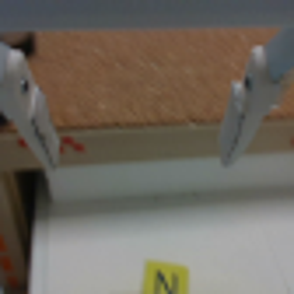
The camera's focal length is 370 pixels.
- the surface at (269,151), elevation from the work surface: 8 cm
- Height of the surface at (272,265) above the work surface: 0 cm
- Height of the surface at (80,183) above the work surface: 3 cm
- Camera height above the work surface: 31 cm
